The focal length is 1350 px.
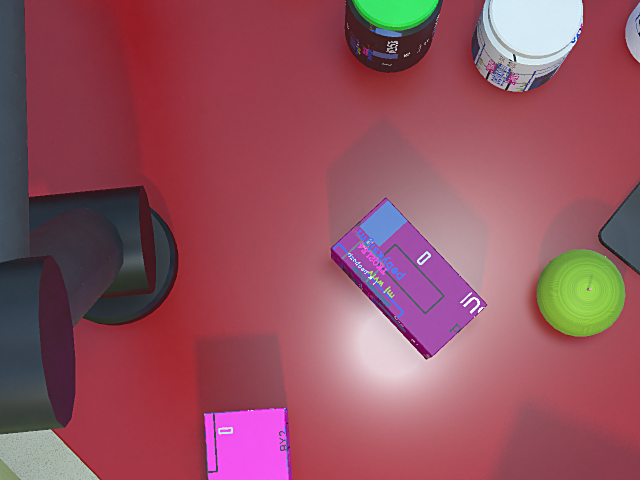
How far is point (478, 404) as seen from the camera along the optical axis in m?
1.195

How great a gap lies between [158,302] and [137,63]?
0.224 meters

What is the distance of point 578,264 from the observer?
1145 mm

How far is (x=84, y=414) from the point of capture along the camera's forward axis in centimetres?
119.8

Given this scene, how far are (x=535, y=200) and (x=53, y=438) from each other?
926 mm

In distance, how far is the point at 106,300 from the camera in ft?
3.853

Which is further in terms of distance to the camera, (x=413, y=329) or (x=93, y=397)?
(x=93, y=397)

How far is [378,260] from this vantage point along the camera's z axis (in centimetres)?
113.3

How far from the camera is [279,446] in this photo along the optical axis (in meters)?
1.114

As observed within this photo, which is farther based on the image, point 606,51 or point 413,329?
point 606,51

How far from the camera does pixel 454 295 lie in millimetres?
1129

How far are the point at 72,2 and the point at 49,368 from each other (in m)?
0.659

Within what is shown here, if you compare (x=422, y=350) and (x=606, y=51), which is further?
(x=606, y=51)

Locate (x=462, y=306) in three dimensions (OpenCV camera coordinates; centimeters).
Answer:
(11.9, 5.5, 112.8)

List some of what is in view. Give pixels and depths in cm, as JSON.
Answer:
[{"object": "box", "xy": [407, 279], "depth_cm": 113.1}]

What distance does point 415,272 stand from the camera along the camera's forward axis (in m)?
1.131

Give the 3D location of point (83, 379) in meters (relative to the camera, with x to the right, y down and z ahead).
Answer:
(-0.210, 0.124, 1.201)

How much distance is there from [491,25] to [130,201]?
33.1cm
